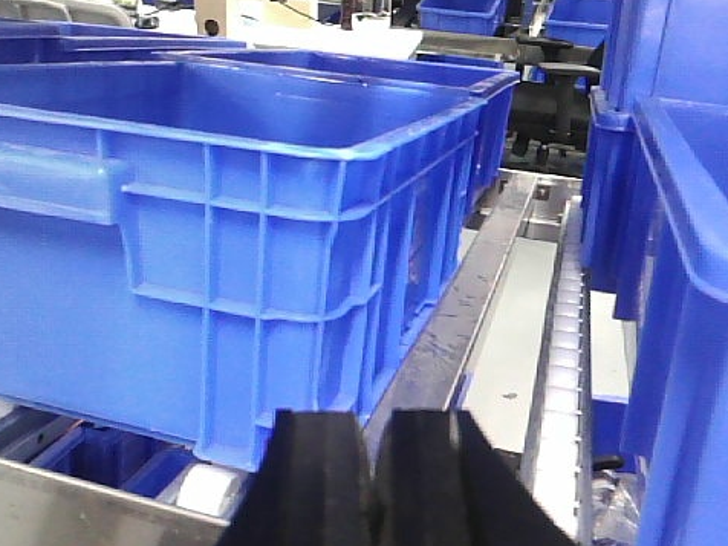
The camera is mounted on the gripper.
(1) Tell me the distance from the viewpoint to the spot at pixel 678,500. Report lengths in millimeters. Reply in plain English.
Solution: The camera is 286 mm from the spot at pixel 678,500.
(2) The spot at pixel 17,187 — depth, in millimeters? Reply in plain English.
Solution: Its depth is about 337 mm.
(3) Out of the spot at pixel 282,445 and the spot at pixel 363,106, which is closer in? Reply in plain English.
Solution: Pretty sure it's the spot at pixel 282,445.
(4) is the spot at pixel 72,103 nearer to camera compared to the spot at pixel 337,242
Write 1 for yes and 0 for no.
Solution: 0
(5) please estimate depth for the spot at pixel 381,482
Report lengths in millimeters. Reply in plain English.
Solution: I'd estimate 98 mm.
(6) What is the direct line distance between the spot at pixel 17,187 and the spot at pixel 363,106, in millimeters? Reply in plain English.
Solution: roughly 440 mm
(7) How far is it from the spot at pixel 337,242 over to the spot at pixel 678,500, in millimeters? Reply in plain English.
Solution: They're about 170 mm apart.
